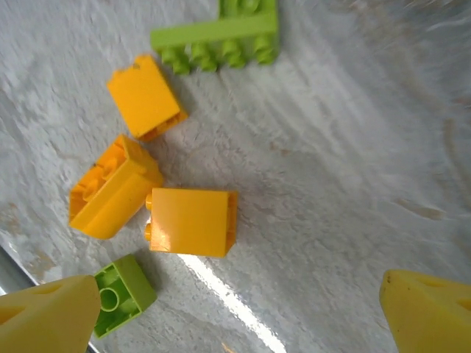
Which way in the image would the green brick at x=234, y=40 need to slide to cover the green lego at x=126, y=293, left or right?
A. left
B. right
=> A. left
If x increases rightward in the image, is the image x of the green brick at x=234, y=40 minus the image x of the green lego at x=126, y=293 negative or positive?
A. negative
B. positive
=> B. positive
